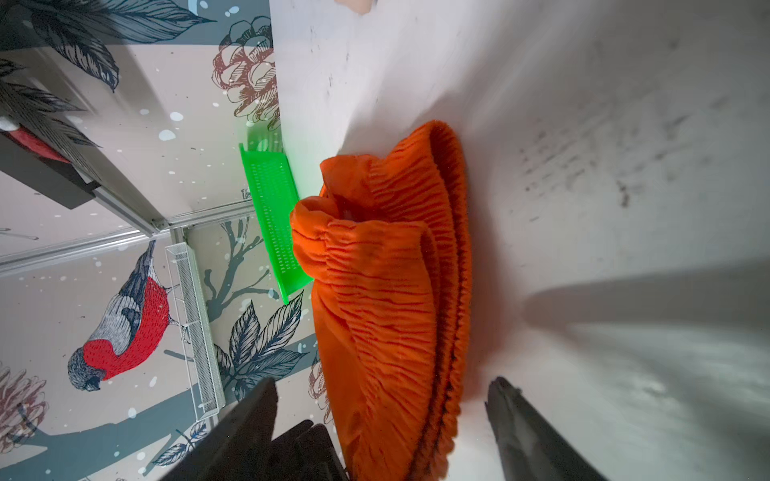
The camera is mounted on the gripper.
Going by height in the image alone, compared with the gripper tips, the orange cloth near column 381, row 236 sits higher.
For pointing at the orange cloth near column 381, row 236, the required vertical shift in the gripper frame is up.
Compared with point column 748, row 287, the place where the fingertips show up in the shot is lower.
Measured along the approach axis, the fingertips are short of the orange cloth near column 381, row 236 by 4 cm.
